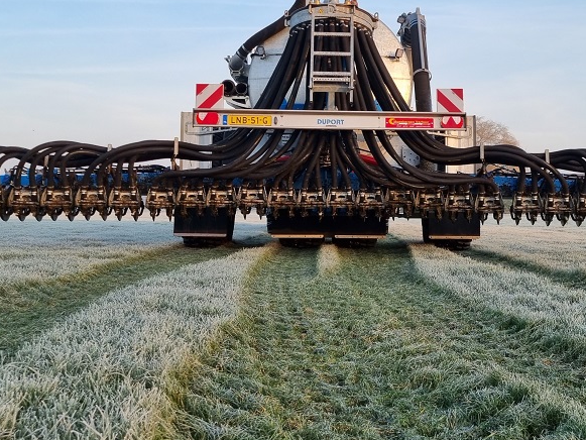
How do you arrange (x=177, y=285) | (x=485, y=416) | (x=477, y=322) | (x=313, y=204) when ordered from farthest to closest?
(x=313, y=204) > (x=177, y=285) > (x=477, y=322) > (x=485, y=416)

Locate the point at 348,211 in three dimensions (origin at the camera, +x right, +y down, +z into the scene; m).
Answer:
(0.84, -0.13, 7.46)

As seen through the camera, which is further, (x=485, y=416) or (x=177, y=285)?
(x=177, y=285)

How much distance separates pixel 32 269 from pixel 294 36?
4950 millimetres

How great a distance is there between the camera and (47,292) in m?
6.13

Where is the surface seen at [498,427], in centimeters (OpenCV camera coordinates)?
(94, 95, 222)

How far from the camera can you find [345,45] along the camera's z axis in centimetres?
768

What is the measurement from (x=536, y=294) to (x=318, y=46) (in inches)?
194

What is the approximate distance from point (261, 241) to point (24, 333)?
8.40 meters

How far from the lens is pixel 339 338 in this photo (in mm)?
3893

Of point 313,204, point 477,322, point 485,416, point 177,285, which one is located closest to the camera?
point 485,416

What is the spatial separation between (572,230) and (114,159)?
60.5 feet

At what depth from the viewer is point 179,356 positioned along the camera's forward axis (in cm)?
289

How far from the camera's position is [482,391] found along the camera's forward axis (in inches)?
101

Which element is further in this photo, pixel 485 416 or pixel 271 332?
pixel 271 332

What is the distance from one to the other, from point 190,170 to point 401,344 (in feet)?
16.1

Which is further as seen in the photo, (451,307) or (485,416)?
(451,307)

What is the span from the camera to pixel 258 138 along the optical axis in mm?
7695

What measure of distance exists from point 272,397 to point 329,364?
667 mm

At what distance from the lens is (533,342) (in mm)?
3402

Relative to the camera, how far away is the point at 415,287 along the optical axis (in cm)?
596

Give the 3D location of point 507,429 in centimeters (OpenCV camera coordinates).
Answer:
(95, 93, 214)

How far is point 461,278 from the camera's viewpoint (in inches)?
235
